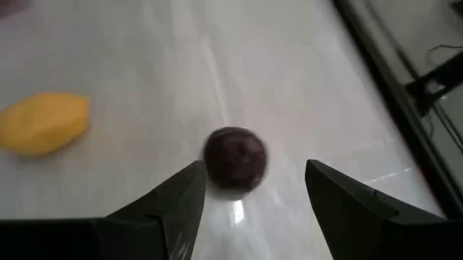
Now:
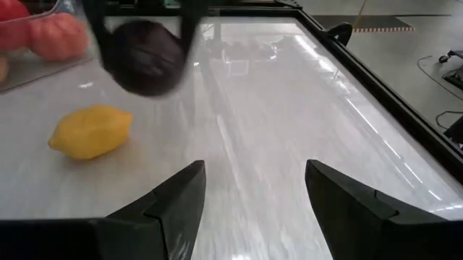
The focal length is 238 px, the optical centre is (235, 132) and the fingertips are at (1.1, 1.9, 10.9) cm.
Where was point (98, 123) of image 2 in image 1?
[47, 121]
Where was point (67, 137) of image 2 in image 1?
[13, 139]
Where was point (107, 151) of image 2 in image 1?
[63, 145]
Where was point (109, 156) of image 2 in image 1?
[67, 149]
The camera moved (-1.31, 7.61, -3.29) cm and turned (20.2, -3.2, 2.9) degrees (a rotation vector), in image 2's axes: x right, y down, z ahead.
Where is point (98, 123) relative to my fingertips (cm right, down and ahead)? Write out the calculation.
Match in image 1: (47, 121)
Lens distortion: small
With the camera's turn undone = (47, 121) rotated by (-20.2, 3.2, -2.9) degrees = (60, 216)
Shift in y = 216 - 123 = 93 px
Pixels from centre = 216 - 132 = 84 px
Depth = (focal length × move down - pixels from centre × move ahead) / shift = (238 × 7.61 - 84 × (-3.29)) / 93 = (1811.18 - (-276.36)) / 93 = 2087.54 / 93 = 22.4 cm
Right of the camera ≈ -13.0 cm
Down from the camera ≈ -0.9 cm
From the fingertips = (right, down, depth) - fingertips = (-13.0, -0.9, 22.4) - (1.1, 1.9, 10.9) = (-14.1, -2.8, 11.5) cm
Between the fingers? no
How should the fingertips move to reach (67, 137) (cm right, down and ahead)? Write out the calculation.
Match in image 1: (13, 139)
Lens distortion: small
With the camera's turn undone = (13, 139) rotated by (-20.2, 3.2, -2.9) degrees = (23, 237)
Shift in y = 237 - 137 = 100 px
Pixels from centre = 237 - 132 = 105 px
Depth = (focal length × move down - pixels from centre × move ahead) / shift = (238 × 7.61 - 105 × (-3.29)) / 100 = (1811.18 - (-345.45)) / 100 = 2156.63 / 100 = 21.6 cm
Right of the camera ≈ -15.5 cm
Down from the camera ≈ 0.5 cm
From the fingertips = (right, down, depth) - fingertips = (-15.5, 0.5, 21.6) - (1.1, 1.9, 10.9) = (-16.6, -1.4, 10.7) cm
Between the fingers? no
